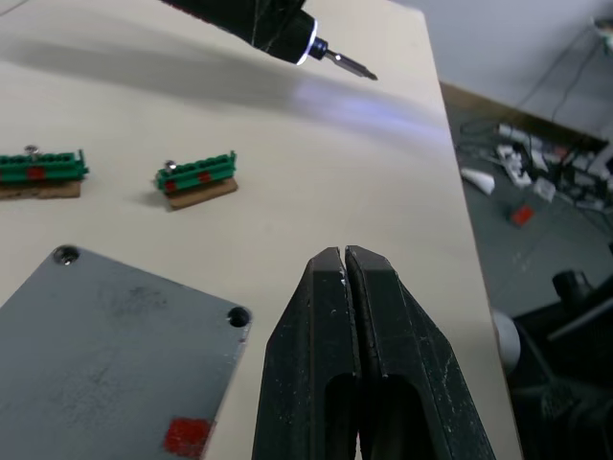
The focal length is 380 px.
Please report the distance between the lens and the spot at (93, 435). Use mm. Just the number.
98
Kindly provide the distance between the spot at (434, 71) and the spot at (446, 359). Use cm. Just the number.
44.7
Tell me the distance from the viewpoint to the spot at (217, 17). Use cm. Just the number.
26.9
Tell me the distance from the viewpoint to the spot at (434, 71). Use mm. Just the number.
438
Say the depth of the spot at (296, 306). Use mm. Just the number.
72
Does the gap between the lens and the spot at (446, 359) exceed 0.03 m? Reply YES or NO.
YES
